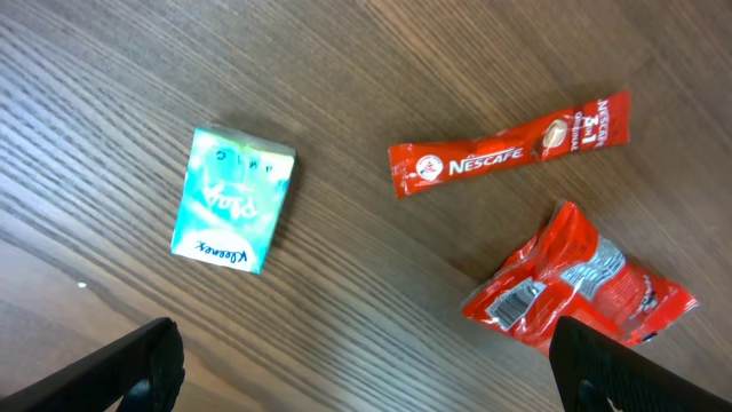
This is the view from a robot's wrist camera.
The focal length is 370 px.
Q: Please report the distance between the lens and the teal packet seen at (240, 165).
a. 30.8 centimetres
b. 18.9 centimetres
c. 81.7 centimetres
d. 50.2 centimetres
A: b
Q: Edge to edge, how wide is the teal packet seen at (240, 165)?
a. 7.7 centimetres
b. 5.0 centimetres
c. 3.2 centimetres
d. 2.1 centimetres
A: b
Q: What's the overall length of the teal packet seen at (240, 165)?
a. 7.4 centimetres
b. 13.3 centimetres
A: a
